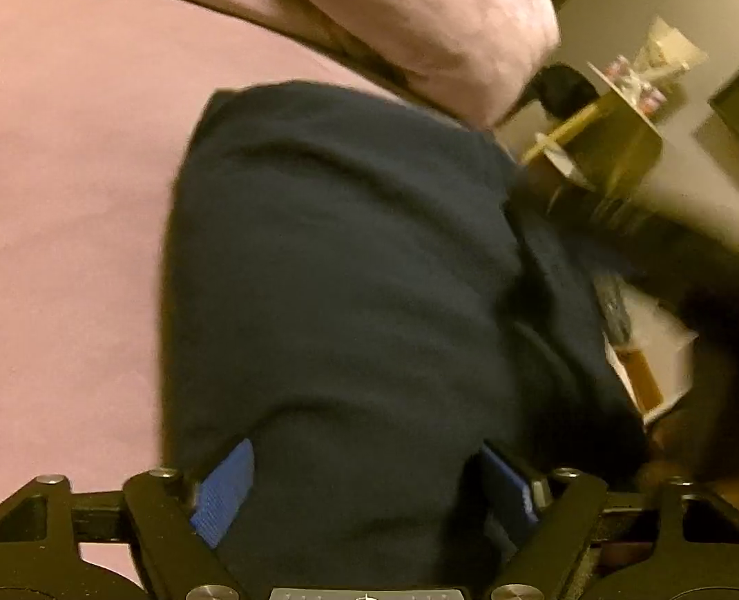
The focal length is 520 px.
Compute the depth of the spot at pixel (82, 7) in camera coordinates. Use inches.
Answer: 17.2 inches
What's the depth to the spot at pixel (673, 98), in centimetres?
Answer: 191.3 centimetres
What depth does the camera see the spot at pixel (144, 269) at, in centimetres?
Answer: 28.0 centimetres
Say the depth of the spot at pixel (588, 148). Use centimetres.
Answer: 225.3 centimetres
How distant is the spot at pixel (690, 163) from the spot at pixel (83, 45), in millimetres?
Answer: 2151 millimetres
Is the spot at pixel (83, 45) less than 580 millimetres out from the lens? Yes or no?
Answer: yes
